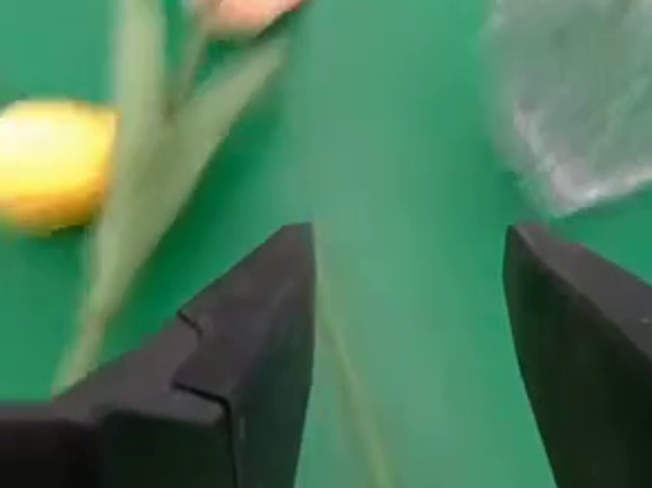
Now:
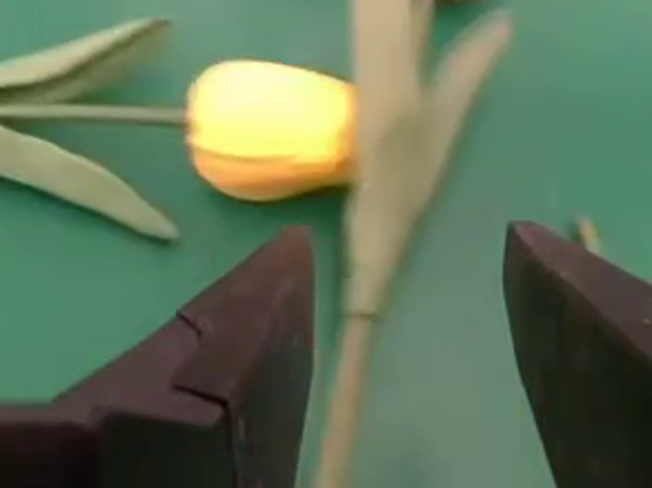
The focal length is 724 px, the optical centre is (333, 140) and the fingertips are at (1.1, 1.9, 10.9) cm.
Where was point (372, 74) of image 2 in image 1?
[127, 111]
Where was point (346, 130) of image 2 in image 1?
[106, 162]
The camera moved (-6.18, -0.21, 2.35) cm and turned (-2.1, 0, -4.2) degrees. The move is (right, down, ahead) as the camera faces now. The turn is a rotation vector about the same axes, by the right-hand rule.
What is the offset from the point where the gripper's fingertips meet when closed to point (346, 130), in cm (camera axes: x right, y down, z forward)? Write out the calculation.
In image 1: (106, 162)
Lens distortion: small
Corrected for the turn = (106, 162) rotated by (2.1, 0, 4.2) degrees = (106, 119)
Shift in x = 106 − 346 = -240 px
Pixels from centre = 106 − 333 = -227 px
Depth = (focal length × move right − pixels from centre × move ahead) ÷ shift = (724 × (-6.18) − (-227) × 2.35) ÷ (-240) = (-4474.32 − (-533.45)) ÷ (-240) = -3940.87 ÷ (-240) = 16.4 cm
Right of the camera = (x − centre x) × depth ÷ focal length = (346 − 333) × 16.4 ÷ 724 = 0.3 cm
Down from the camera = (y − centre y) × depth ÷ focal length = (130 − 140) × 16.4 ÷ 724 = -0.2 cm
From the fingertips = (right, down, depth) − fingertips = (0.3, -0.2, 16.4) − (1.1, 1.9, 10.9) = (-0.8, -2.1, 5.5) cm
Between the fingers? no
